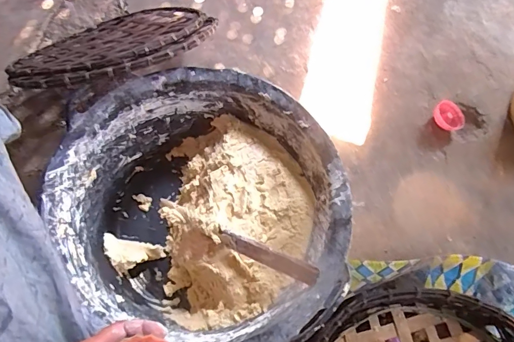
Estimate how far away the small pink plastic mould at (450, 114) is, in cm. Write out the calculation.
Opposite edges: (432, 117), (465, 117)
Real size ~ 6.7 cm
Apparent size = 465 - 432 = 33 px
Focal length ~ 400 px
Distance = focal length * real size / apparent size = 400 * 6.7 / 33 = 81.2 cm
